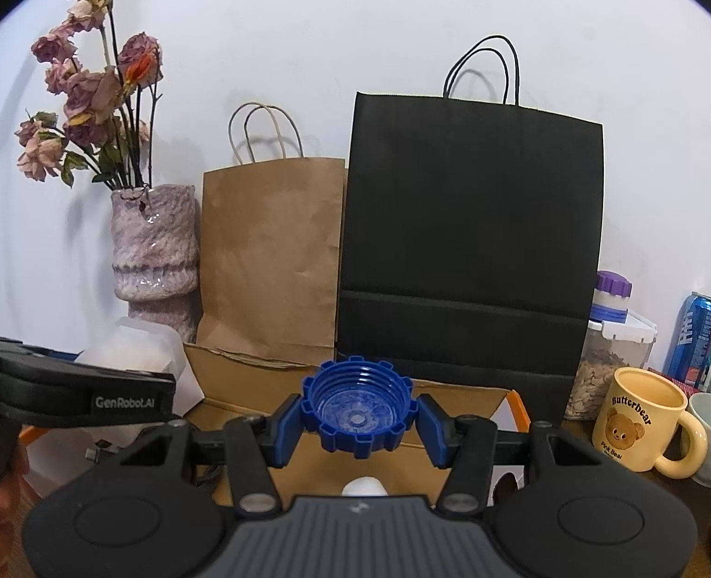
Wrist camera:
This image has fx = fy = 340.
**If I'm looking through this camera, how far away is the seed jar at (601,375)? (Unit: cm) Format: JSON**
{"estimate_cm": 30.7}

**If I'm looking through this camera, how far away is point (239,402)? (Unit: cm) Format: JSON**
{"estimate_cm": 33.4}

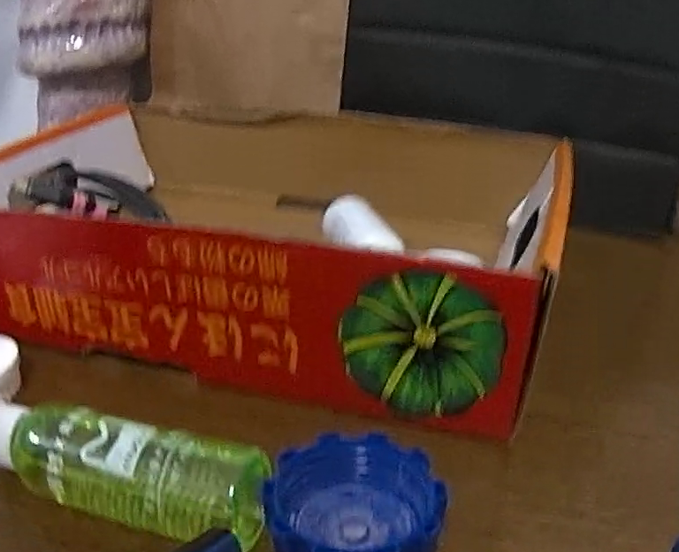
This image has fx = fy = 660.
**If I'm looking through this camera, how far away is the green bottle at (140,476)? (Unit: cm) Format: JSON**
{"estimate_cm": 18.0}

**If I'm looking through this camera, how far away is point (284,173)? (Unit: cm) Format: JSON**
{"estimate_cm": 48.0}

